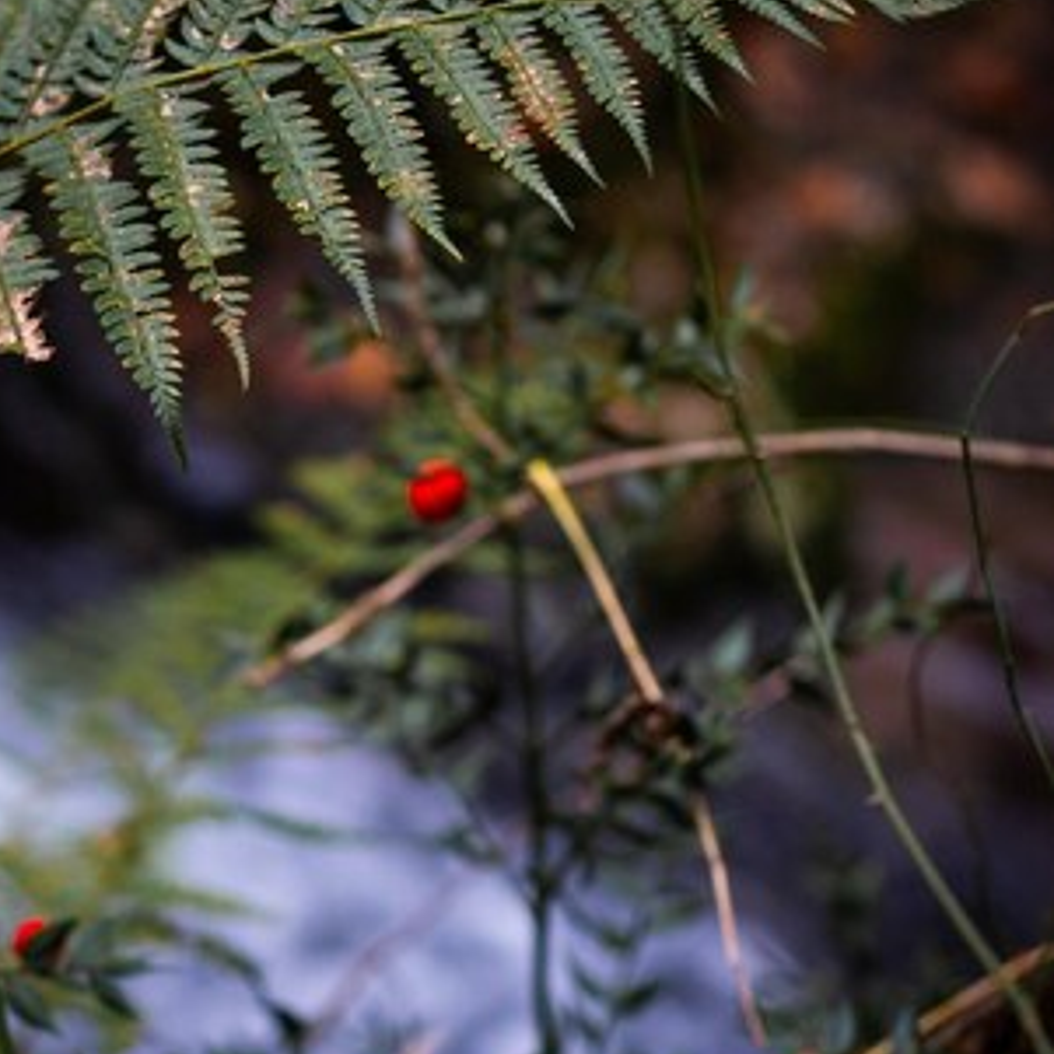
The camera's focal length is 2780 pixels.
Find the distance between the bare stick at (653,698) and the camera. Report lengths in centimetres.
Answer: 70.7 cm
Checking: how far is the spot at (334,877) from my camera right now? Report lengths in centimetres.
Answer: 121.7 cm
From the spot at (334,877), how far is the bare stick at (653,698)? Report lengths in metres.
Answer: 0.525 m
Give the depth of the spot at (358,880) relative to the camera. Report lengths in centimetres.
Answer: 121.7 cm
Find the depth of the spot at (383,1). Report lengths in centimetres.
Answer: 59.0 cm
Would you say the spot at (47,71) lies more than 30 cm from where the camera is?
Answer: yes
